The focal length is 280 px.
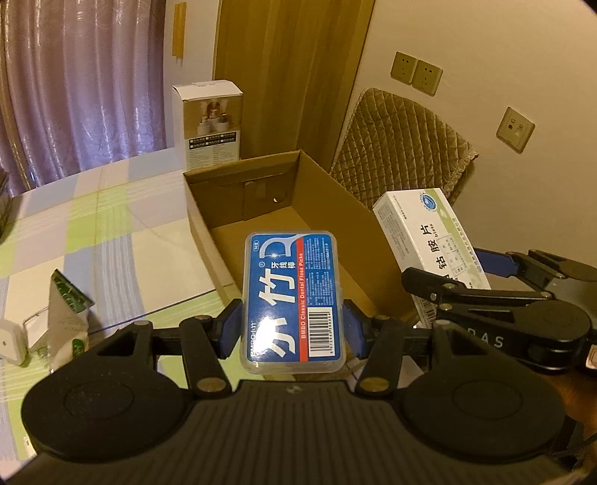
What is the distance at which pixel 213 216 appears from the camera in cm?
47.3

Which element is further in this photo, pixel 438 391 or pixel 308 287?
pixel 308 287

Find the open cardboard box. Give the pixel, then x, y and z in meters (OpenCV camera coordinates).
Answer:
(231, 239), at (-0.109, 0.002, 0.483)

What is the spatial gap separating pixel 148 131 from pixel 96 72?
483mm

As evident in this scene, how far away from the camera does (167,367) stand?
308 millimetres

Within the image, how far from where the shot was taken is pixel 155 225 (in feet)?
1.562

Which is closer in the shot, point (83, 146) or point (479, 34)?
point (479, 34)

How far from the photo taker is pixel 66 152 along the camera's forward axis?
3.575 ft

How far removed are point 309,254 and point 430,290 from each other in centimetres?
8.5

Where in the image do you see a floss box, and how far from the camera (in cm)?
(291,299), 14.5 cm

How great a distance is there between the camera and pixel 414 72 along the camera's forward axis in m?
0.662

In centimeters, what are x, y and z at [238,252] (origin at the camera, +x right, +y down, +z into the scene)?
(-9.2, 2.4, 46.4)

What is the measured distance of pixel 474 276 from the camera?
192 mm

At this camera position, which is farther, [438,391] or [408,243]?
[408,243]

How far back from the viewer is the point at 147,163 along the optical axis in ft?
2.008

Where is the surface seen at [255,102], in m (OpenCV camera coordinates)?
(-0.109, -0.388, 0.724)

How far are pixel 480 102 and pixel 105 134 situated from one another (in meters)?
1.659

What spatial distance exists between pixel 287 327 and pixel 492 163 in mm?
719

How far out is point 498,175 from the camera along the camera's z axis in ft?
1.863
